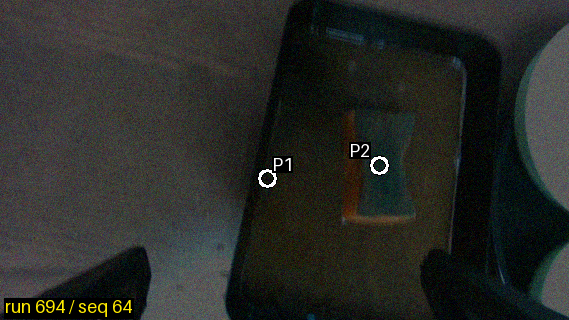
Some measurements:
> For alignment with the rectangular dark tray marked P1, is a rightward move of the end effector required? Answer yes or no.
no
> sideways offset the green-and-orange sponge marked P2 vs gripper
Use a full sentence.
Measured sideways from the fingers, the position of the green-and-orange sponge marked P2 is 2.9 inches to the right.
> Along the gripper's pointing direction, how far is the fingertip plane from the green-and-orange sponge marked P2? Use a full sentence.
Measured along the approach axis, the fingertips are short of the green-and-orange sponge marked P2 by 5.3 inches.
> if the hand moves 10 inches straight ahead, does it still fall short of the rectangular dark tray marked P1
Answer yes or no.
no
